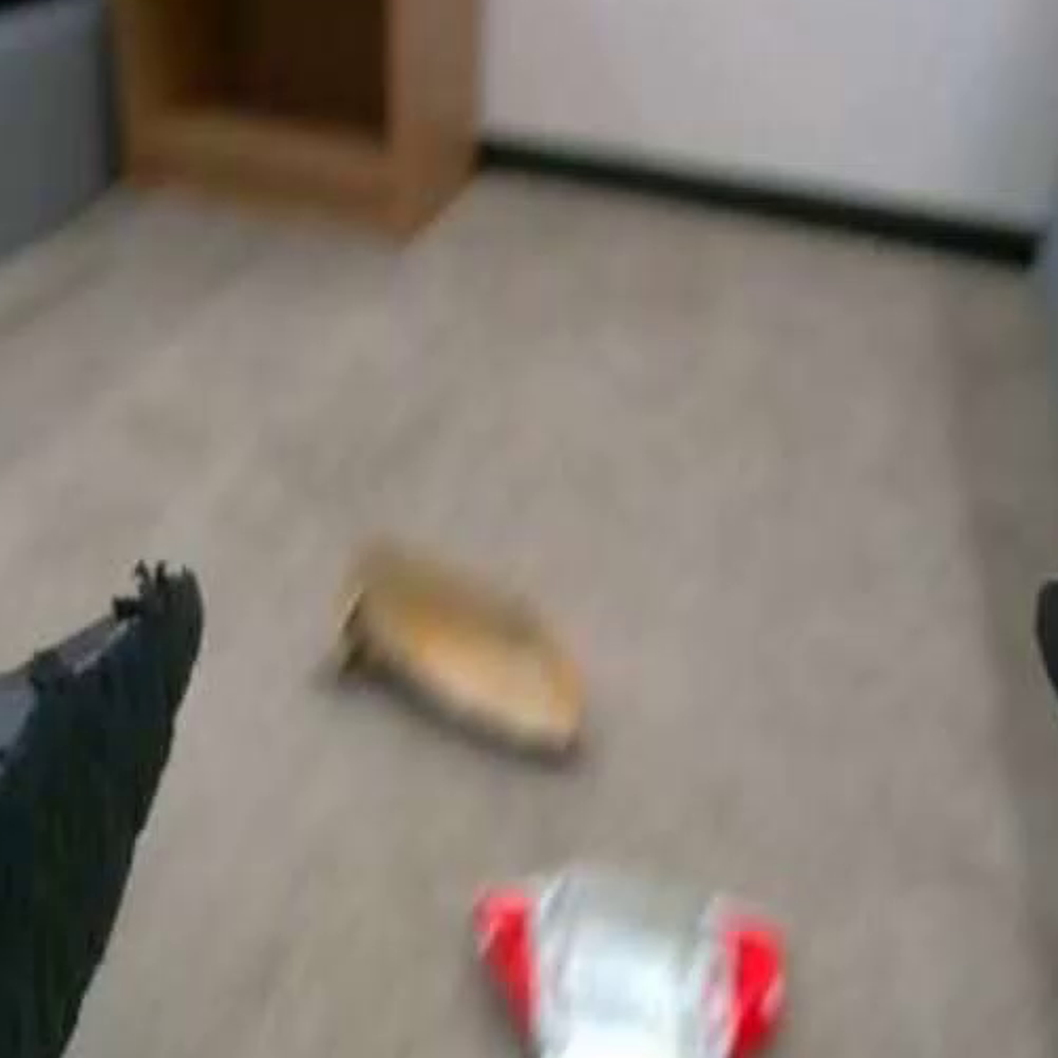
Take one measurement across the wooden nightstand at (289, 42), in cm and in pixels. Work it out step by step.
Real size ≈ 47.4 cm
Edges: (117, 42), (476, 42)
Size in the image = 476 - 117 = 359 px
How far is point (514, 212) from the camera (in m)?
1.447
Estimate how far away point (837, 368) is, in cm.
114.5
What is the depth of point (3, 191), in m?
1.166
